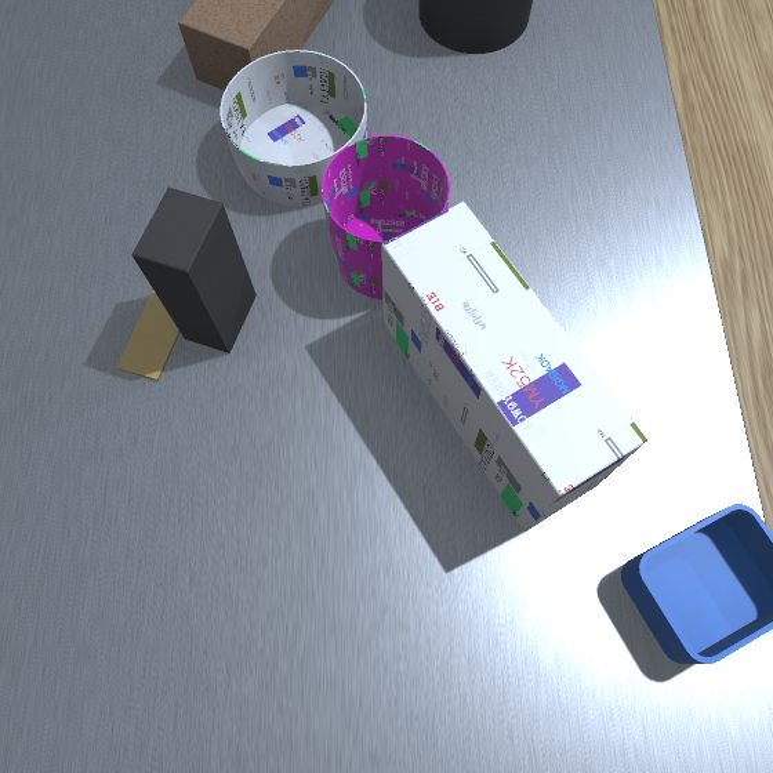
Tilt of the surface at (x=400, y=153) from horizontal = 90 deg
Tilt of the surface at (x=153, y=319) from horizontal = 0 deg
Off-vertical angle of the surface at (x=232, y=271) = 0 deg
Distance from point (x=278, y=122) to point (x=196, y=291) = 24 centimeters
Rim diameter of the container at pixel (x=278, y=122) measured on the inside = 11 centimeters
